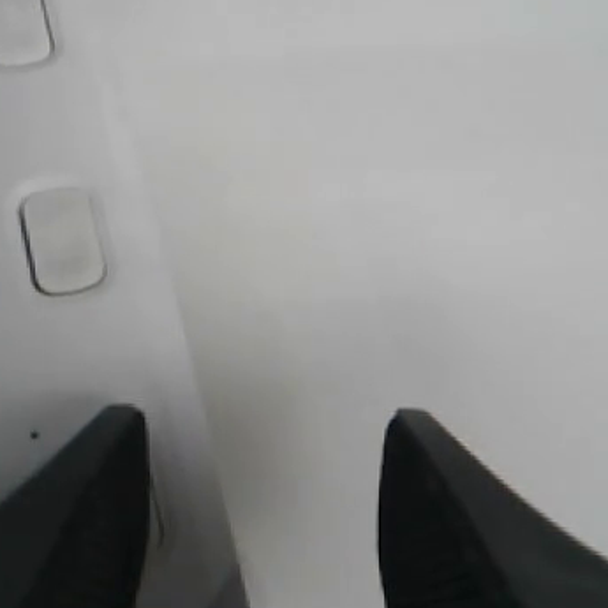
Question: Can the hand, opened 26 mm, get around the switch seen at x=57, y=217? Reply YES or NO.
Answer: YES

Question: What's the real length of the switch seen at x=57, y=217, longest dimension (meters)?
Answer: 0.018 m

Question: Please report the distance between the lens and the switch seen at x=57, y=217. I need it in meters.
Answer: 0.143 m

